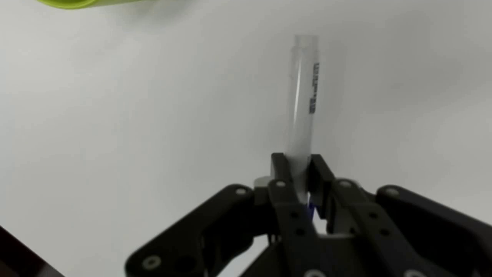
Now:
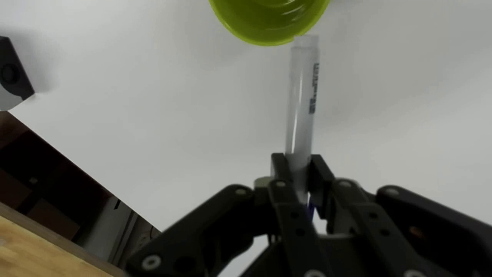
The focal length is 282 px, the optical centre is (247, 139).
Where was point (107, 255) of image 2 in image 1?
out of view
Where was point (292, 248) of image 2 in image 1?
on the gripper
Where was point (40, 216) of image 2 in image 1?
out of view
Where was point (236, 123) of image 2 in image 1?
[127, 135]
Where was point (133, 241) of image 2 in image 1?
out of view
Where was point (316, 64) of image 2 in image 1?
moved
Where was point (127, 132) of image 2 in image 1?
[9, 147]
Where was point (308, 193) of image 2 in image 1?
on the gripper
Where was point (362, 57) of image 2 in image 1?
[249, 55]
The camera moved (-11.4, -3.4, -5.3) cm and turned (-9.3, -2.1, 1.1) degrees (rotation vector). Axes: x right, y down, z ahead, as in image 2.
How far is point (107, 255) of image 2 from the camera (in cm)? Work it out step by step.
Same point in image 1: out of view, so can't triangulate
Estimated depth: about 157.9 cm
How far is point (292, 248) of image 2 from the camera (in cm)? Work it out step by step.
Same point in image 1: it moves with the camera, so can't triangulate
Estimated depth: about 8.1 cm
